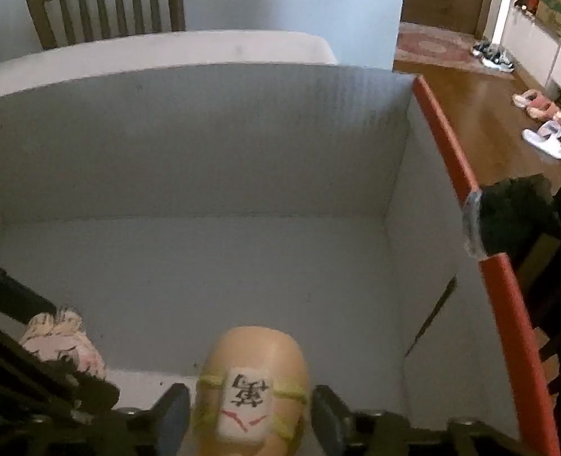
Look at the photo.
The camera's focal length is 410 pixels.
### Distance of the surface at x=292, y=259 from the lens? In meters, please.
0.250 meters

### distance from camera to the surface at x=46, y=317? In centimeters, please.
18.4 centimeters

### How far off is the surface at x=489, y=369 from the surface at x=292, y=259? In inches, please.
6.0 inches

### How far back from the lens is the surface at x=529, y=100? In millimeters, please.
1942 millimeters

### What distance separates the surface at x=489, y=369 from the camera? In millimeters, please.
112 millimeters

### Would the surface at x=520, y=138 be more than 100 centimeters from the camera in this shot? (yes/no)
yes

